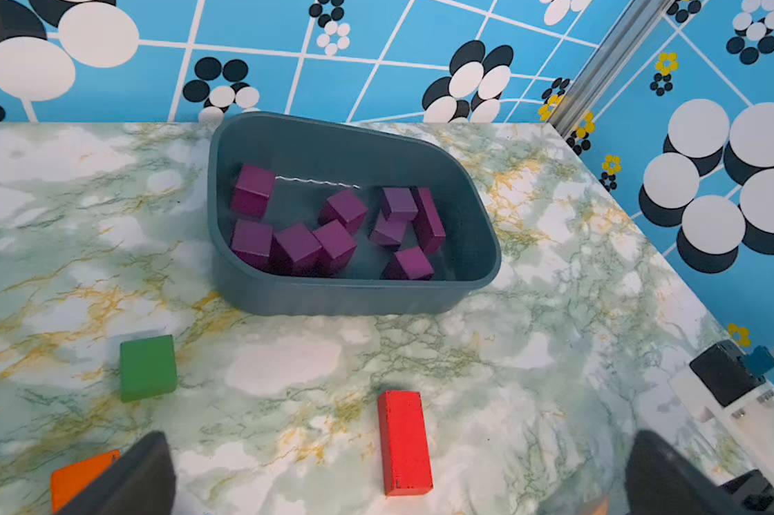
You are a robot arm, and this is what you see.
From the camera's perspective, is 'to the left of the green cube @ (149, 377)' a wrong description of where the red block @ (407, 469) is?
yes
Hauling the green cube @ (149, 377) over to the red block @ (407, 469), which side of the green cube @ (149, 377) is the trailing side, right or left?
left
